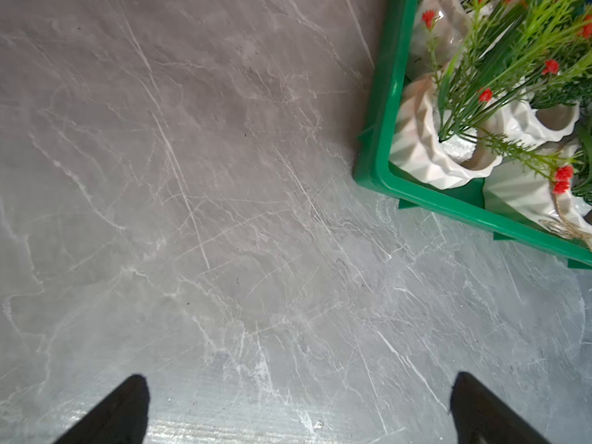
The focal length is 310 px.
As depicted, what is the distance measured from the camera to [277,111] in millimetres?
272

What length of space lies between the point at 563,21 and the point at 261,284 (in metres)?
0.253

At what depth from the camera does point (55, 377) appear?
0.704 ft

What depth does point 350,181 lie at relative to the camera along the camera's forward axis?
291 mm

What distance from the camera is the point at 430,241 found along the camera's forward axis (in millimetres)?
317

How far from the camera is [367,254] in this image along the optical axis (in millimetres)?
293

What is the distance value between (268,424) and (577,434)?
388 millimetres

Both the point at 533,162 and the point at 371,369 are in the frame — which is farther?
the point at 371,369

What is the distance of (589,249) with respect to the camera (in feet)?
0.966

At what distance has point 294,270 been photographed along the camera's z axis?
0.887ft

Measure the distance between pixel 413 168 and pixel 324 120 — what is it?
0.299 ft

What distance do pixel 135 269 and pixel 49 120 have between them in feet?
0.371

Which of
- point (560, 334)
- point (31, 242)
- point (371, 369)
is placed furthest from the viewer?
point (560, 334)

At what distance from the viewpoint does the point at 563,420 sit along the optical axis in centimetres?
36.6

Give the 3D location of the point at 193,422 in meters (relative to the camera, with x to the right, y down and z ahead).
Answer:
(-0.077, 0.141, 0.240)

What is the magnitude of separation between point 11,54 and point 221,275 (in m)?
0.202

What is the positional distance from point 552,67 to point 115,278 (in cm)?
31.4

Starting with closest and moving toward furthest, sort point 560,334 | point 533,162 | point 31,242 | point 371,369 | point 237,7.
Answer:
point 533,162, point 31,242, point 237,7, point 371,369, point 560,334

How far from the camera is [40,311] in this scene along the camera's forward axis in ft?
0.699

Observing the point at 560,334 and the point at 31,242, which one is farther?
the point at 560,334

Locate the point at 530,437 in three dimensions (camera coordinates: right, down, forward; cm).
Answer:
(5.3, 4.5, 7.0)

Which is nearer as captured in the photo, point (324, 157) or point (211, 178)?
point (211, 178)

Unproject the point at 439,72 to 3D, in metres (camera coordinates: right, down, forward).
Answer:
(0.101, -0.099, 0.217)
